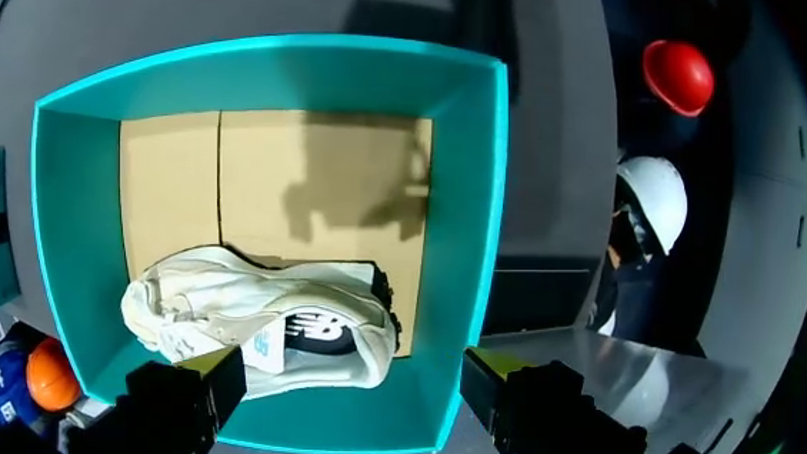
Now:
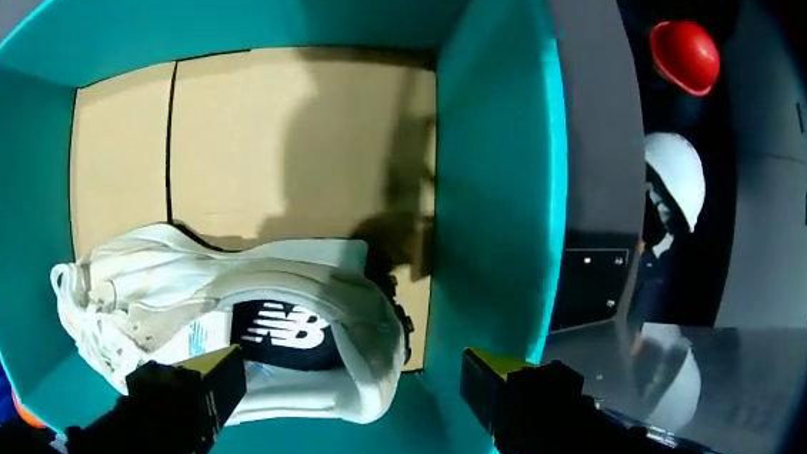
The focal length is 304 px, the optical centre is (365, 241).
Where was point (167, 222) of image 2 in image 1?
[219, 244]
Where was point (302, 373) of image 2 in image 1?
[325, 356]
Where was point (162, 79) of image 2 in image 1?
[208, 125]
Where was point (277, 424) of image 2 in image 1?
[305, 393]
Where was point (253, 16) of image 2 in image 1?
[290, 92]
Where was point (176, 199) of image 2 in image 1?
[225, 225]
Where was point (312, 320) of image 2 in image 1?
[333, 321]
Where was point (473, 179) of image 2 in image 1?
[448, 234]
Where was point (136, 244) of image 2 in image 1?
[200, 265]
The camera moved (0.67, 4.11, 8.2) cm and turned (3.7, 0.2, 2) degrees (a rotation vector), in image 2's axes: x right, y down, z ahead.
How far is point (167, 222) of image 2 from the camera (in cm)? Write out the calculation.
Same point in image 1: (219, 244)
Lens distortion: too large to triangulate
Estimated depth ≈ 21.1 cm
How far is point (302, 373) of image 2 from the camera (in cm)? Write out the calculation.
Same point in image 1: (325, 356)
Lens distortion: too large to triangulate
Estimated depth ≈ 17.3 cm
